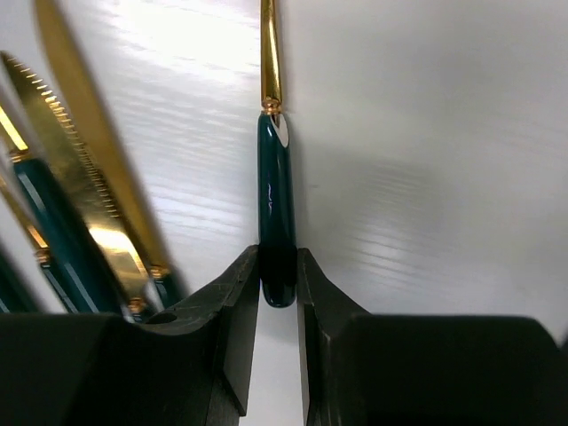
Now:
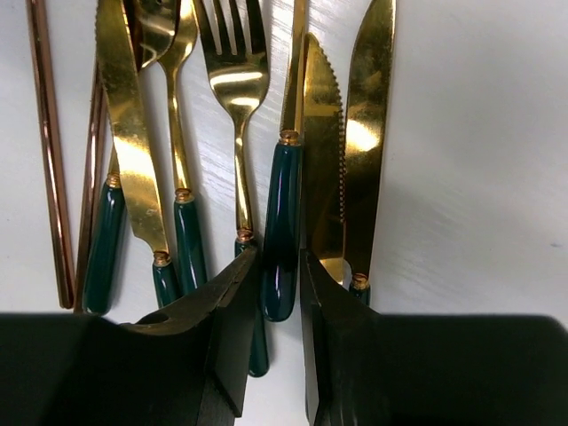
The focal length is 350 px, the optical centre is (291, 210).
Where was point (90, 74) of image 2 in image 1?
out of view
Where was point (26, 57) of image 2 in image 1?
out of view
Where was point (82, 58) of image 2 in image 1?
out of view
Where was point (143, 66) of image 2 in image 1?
out of view
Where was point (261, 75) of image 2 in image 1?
out of view
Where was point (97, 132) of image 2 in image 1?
out of view
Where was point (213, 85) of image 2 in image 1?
out of view
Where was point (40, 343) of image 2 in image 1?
on the gripper
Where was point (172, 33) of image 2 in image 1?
out of view
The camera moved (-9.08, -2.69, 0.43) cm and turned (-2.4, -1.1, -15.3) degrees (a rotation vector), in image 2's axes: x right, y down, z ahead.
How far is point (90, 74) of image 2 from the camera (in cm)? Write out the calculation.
In image 1: out of view, so can't triangulate
Depth: about 13.9 cm
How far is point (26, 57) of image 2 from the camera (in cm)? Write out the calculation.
In image 1: out of view, so can't triangulate
Depth: about 14.0 cm
